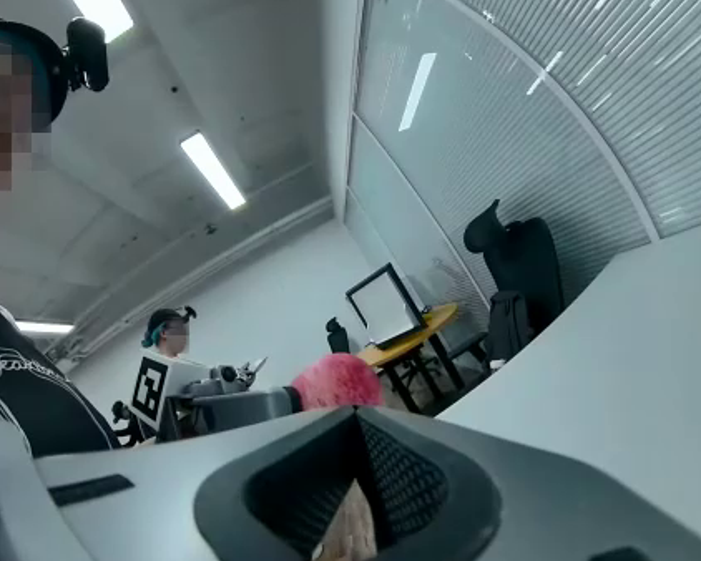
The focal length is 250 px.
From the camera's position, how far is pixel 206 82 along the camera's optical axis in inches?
81.82

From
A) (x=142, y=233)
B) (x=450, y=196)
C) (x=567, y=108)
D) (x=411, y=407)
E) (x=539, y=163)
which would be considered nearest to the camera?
(x=567, y=108)

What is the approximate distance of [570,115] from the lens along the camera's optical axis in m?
0.552

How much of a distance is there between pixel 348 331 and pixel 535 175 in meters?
3.423

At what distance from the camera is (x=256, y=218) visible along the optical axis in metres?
4.190

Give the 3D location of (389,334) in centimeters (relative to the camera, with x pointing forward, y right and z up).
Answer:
(163.1, 25.8, -36.0)

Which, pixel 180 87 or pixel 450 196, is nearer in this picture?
pixel 450 196

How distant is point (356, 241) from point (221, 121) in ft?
8.529

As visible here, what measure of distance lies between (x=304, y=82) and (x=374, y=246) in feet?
7.083

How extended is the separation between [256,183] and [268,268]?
4.702ft

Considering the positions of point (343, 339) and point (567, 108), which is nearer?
point (567, 108)

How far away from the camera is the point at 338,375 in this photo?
7.22 inches

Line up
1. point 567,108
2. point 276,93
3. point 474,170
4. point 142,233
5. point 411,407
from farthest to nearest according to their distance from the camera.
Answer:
point 142,233 → point 276,93 → point 411,407 → point 474,170 → point 567,108

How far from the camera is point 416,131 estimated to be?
135.3cm

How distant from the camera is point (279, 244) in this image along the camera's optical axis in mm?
4261

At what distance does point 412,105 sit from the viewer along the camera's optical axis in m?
1.237

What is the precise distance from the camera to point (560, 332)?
505 mm

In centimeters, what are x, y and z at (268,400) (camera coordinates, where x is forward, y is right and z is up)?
(25.5, -9.2, -13.3)

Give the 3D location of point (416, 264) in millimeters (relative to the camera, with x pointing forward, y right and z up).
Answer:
(2373, 634, 155)

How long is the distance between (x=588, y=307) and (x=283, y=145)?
4.028 meters

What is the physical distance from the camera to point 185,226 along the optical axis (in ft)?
12.500

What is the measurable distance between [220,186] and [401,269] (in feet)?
7.351

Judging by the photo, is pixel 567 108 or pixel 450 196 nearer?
pixel 567 108
